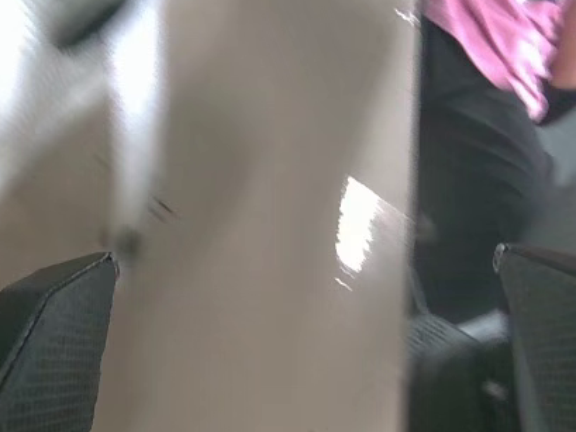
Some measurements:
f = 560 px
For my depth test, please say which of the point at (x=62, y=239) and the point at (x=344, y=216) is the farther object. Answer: The point at (x=344, y=216) is the more distant one.
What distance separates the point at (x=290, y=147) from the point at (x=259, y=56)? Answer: That's roughly 43 millimetres.
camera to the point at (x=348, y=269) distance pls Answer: I'd estimate 180 millimetres.
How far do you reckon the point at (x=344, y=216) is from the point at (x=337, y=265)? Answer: Close to 23 millimetres.
